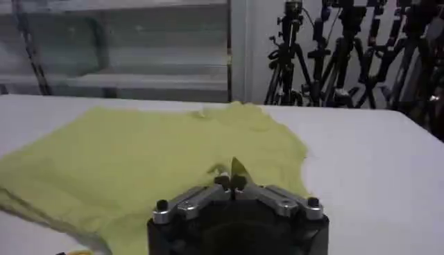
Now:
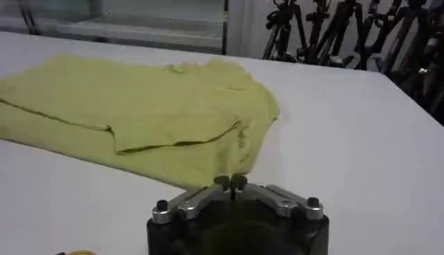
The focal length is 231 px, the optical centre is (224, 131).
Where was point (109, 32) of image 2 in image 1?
[116, 83]
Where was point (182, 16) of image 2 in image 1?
[185, 62]
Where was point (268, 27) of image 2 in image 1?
[271, 67]
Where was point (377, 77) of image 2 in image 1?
[395, 115]
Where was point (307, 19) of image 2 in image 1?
[309, 57]
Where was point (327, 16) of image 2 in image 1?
[328, 52]
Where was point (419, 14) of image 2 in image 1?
[419, 44]
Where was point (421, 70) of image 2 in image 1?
[432, 98]
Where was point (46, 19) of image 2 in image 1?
[56, 74]
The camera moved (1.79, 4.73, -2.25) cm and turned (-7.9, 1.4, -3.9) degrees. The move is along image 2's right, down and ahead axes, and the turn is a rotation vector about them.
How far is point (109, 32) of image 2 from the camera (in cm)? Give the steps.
Same point in image 1: (116, 83)
Lens distortion: small
Corrected for the turn = (116, 83) rotated by (7.9, -1.4, 3.9) degrees = (109, 40)
Parallax in y = 40 - 32 = 8 px, too small to triangulate
Depth: about 114.1 cm
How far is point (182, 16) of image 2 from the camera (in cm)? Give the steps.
Same point in image 1: (185, 62)
Lens distortion: small
Corrected for the turn = (185, 62) rotated by (7.9, -1.4, 3.9) degrees = (183, 22)
Parallax in y = 22 - 16 = 6 px, too small to triangulate
Depth: about 139.3 cm
